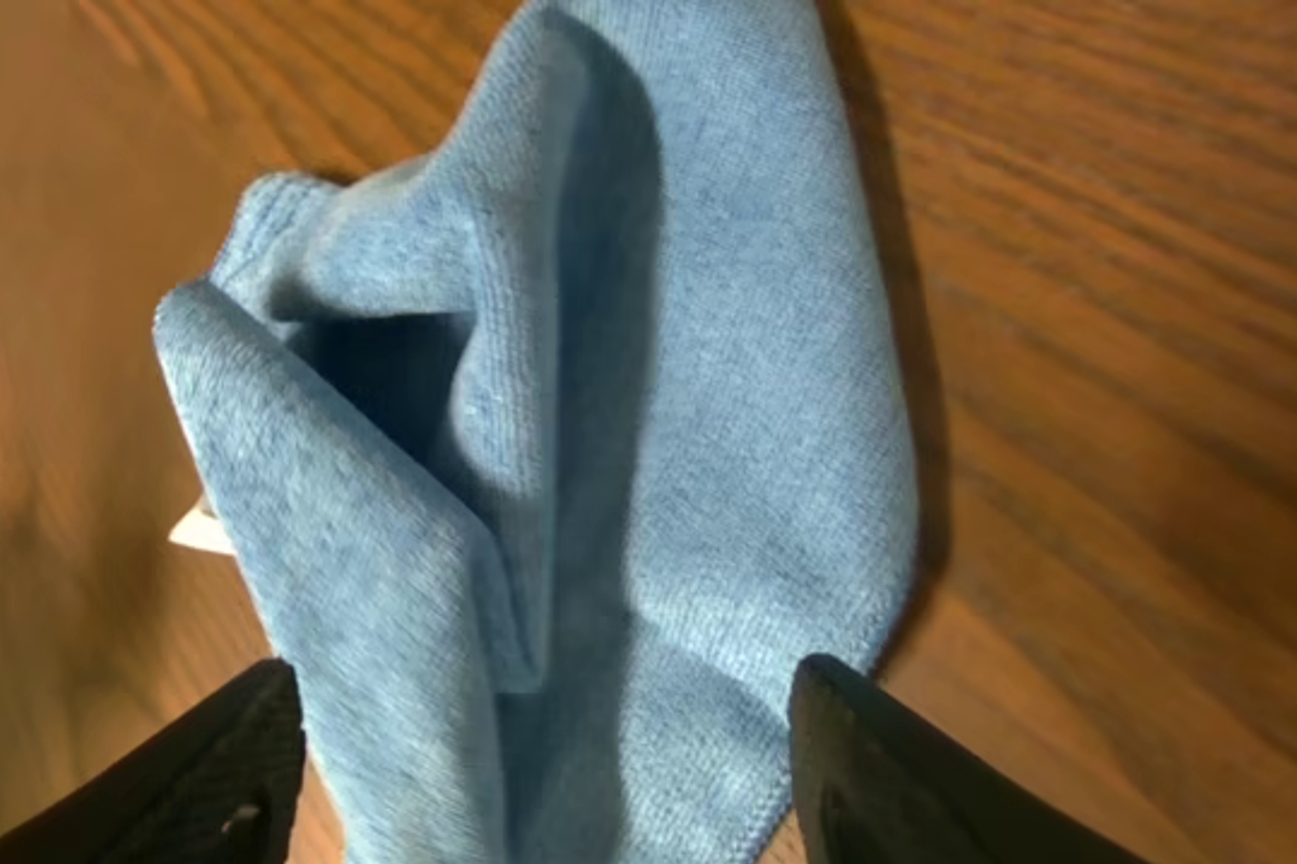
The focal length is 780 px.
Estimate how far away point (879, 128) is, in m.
0.17
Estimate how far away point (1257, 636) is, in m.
0.13
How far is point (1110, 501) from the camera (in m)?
0.14
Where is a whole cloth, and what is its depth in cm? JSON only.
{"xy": [528, 350], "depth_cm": 17.3}
